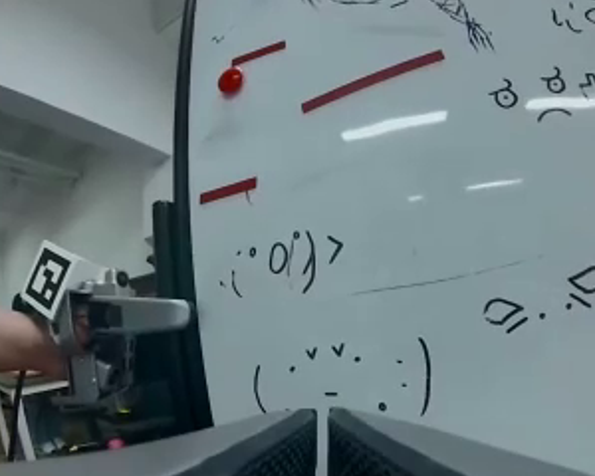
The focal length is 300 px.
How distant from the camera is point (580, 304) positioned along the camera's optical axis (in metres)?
0.173

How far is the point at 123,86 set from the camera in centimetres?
178.6

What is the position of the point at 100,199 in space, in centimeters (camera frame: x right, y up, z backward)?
(-211.5, 44.0, -297.7)

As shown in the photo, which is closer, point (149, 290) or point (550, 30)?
point (550, 30)

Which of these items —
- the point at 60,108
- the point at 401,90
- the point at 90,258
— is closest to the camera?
the point at 401,90

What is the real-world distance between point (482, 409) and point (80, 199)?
409.4cm

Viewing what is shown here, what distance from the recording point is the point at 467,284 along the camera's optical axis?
218mm

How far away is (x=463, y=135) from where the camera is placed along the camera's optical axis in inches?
9.22

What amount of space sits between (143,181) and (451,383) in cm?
246.8

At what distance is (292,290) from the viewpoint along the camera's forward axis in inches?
11.27

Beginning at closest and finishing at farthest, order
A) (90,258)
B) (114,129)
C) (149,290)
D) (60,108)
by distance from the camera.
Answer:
(60,108), (114,129), (149,290), (90,258)

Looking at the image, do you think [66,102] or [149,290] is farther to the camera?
[149,290]

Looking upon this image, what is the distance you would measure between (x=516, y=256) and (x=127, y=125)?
215.3 cm

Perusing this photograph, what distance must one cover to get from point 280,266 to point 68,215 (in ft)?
13.546

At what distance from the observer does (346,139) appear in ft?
0.927

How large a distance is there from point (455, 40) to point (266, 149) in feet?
0.728

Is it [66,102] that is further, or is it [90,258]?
[90,258]

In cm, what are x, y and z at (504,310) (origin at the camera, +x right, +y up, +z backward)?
(16.3, -5.5, -20.1)

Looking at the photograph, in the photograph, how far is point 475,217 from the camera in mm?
222

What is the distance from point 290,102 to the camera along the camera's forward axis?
1.044 feet

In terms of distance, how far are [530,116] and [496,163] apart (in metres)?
0.056

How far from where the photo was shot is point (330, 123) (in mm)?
293

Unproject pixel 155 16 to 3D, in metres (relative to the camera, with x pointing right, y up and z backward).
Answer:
(-1.137, 1.756, -2.037)
